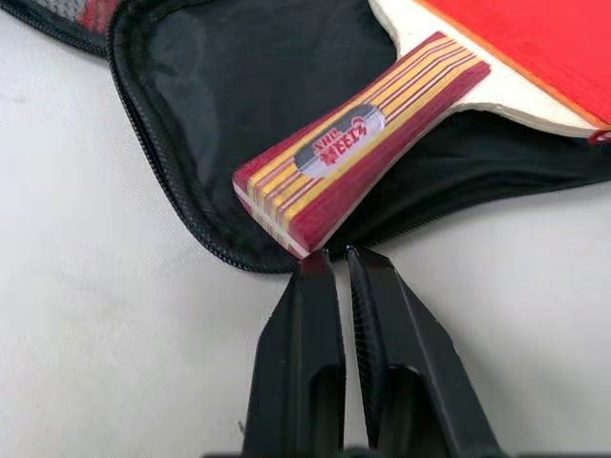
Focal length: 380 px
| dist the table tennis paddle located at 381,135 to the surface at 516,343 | 7 centimeters |
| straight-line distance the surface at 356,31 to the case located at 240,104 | 6 centimeters |
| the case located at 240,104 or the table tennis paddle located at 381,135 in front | the table tennis paddle |
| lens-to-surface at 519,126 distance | 13 centimeters |
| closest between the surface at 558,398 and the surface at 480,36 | the surface at 558,398 |
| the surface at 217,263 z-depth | 12 centimeters |
